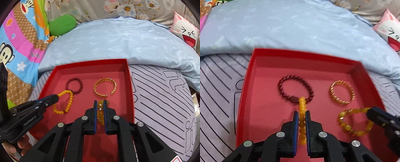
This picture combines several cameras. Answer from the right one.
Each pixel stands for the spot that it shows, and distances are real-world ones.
1. How far is point (323, 77) located from point (263, 75)?
I'd say 12.5 cm.
2. How far is point (299, 18) located from the red box at (246, 95)?
I'd say 33.1 cm.
3. How far is point (349, 159) located from point (310, 75)?
I'd say 18.2 cm.
4. How far is point (225, 105) located from point (261, 21)?
I'd say 25.1 cm.
5. What is the depth separation between point (349, 159) and point (323, 77), the farther of the two?
Estimated 17.4 cm.
6. Find the distance between the red box at (246, 95) and the camera.
Looks like 13.4 cm.
